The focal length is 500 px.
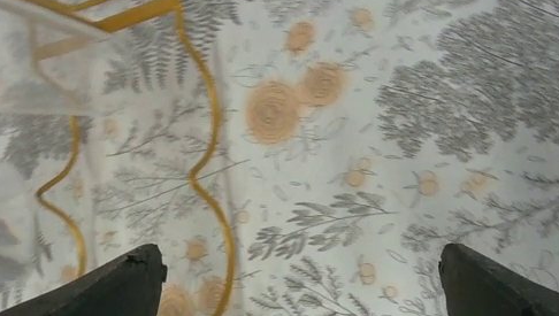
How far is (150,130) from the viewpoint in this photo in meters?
0.408

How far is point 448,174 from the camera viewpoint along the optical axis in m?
0.298

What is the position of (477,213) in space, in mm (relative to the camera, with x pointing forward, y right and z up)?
(288, 118, -33)

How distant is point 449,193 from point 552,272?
0.072 metres

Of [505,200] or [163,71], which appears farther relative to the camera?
[163,71]

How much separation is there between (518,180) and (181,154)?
0.242m

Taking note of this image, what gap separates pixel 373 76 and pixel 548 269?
15.7cm

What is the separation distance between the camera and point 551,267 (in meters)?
0.267

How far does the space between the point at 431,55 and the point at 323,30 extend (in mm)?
77

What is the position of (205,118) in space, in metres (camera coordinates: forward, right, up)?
(0.384, -0.056, 0.029)

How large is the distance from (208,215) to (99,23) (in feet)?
0.627

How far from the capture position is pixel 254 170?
0.360m

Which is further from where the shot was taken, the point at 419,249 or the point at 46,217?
the point at 46,217

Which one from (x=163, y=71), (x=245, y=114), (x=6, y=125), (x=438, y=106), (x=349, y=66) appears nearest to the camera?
(x=438, y=106)

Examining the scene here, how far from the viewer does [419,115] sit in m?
0.309

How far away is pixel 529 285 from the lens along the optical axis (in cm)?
10.1

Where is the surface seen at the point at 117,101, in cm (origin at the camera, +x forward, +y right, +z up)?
(42.7, -13.5, 4.6)

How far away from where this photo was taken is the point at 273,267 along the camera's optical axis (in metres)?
0.346

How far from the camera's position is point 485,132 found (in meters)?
0.290

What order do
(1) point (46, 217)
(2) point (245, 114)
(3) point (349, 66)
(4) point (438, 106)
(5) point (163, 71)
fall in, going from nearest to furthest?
(4) point (438, 106), (3) point (349, 66), (2) point (245, 114), (5) point (163, 71), (1) point (46, 217)

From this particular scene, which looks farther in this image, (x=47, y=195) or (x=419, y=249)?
(x=47, y=195)

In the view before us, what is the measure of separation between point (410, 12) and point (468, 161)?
0.336 ft

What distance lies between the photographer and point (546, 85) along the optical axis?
27.8cm
